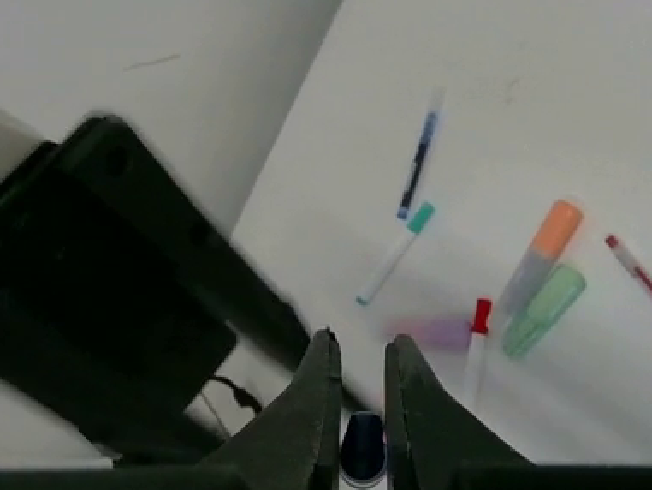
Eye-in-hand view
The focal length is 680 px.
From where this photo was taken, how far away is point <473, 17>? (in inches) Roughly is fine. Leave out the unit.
27
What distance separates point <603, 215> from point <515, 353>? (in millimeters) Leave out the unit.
127
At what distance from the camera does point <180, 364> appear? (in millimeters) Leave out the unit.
237
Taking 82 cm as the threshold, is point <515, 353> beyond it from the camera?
no
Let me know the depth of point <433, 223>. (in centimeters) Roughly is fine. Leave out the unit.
64
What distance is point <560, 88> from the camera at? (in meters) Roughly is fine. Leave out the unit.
0.57
